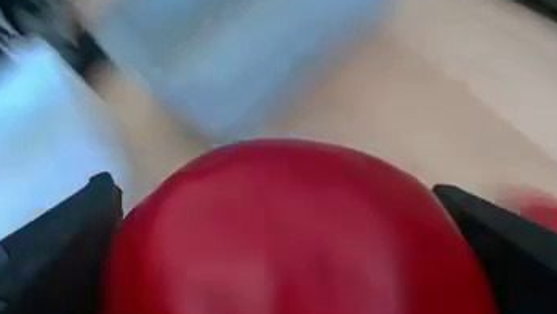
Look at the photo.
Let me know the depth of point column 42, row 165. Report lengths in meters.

It's roughly 0.424 m from the lens.

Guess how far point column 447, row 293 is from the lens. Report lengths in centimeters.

7.4 cm or so.

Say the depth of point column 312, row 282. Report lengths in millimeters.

Depth: 70 mm.

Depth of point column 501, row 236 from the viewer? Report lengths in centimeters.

That's 8.9 cm.

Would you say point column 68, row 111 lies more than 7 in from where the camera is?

Yes

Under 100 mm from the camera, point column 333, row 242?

Yes

